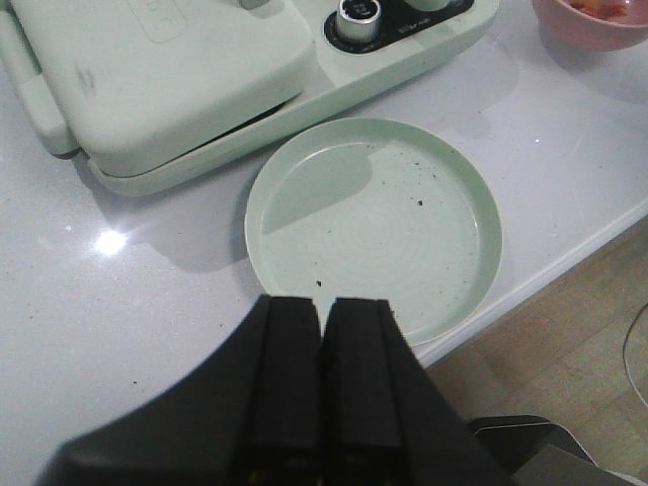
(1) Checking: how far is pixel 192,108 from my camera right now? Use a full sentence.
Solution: The camera sees pixel 192,108 at a depth of 0.305 meters.
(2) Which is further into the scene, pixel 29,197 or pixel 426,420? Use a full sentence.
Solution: For pixel 29,197 versus pixel 426,420, the deeper object is pixel 29,197.
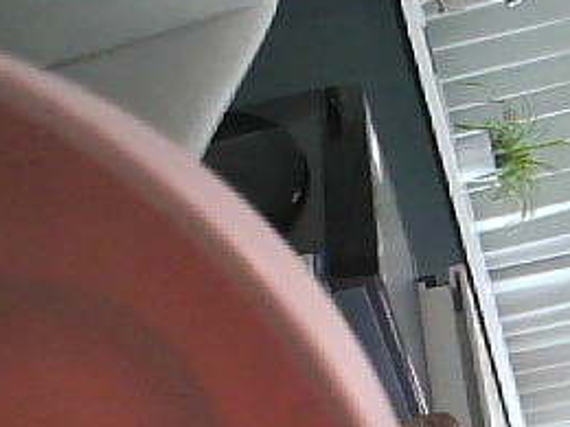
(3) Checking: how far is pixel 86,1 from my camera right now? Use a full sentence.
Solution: The camera sees pixel 86,1 at a depth of 1.068 meters.
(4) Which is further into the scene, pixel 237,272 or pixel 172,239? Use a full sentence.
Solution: For pixel 237,272 versus pixel 172,239, the deeper object is pixel 172,239.
